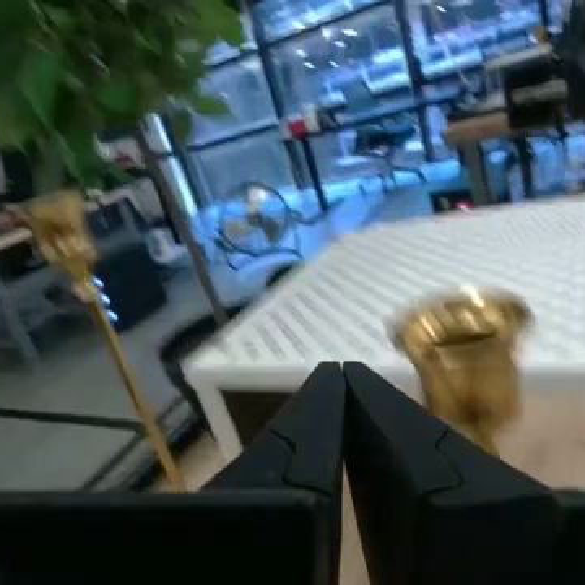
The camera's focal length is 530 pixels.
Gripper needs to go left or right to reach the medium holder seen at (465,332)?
right
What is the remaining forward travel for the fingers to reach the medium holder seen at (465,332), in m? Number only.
0.023
